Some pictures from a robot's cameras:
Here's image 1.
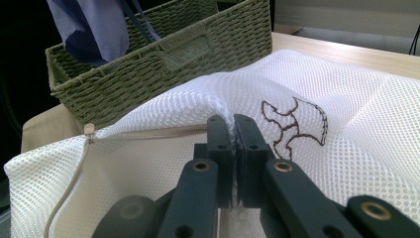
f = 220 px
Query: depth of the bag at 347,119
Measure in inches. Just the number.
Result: 10.4
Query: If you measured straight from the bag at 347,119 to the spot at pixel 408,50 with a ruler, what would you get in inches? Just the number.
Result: 49.0
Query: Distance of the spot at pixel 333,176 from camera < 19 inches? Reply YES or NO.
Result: YES
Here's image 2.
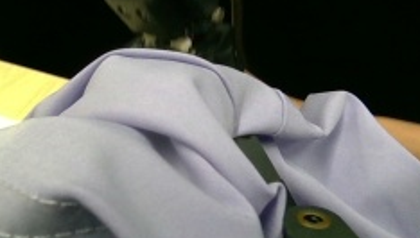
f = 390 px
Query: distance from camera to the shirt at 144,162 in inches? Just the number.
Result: 2.8
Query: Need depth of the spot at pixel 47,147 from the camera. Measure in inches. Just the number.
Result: 2.8
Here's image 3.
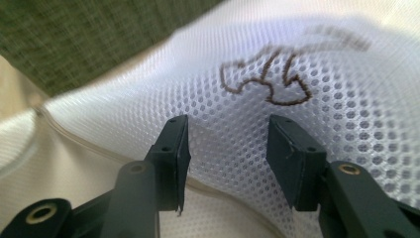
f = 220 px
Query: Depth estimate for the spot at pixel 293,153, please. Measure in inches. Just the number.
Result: 3.0
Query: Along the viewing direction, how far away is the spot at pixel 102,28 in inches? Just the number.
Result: 9.7
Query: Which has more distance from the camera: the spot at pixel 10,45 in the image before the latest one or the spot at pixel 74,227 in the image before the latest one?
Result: spot at pixel 10,45 in the image before the latest one
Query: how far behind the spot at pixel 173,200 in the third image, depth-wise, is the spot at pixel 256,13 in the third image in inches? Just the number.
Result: 7.7
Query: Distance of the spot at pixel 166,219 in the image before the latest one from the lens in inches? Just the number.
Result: 2.6
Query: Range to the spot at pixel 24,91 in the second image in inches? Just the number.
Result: 18.8
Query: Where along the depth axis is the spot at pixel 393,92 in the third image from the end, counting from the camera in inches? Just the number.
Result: 10.9
